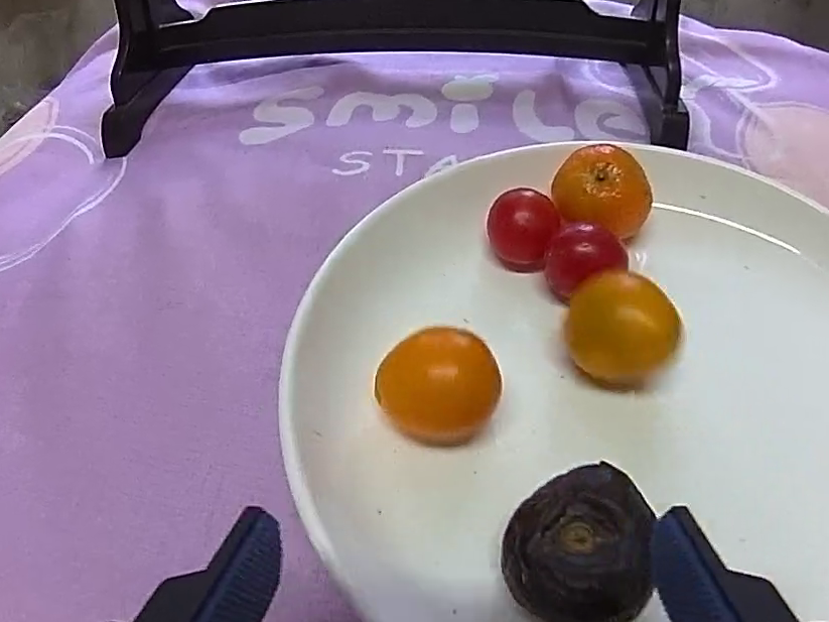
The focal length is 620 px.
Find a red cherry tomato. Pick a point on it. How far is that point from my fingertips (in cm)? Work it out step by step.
Where the fingertips would meet: at (463, 522), depth ≈ 13.1 cm
Red cherry tomato: at (582, 249), depth ≈ 22.5 cm
Ahead = object depth - fingertip depth = 22.5 - 13.1 = 9.4 cm
Right of the fingertips ≈ 4.4 cm
Down from the fingertips ≈ -7.6 cm
Total distance = sqrt(ahead^2 + right^2 + down^2) = sqrt(9.4^2 + 4.4^2 + (-7.6)^2) = 12.9 cm
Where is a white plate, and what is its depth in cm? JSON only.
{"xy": [817, 417], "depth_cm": 20.7}
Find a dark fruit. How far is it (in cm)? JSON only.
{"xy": [576, 544], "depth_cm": 15.3}
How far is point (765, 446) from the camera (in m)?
0.201
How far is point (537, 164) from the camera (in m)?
0.263
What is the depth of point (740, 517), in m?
0.183
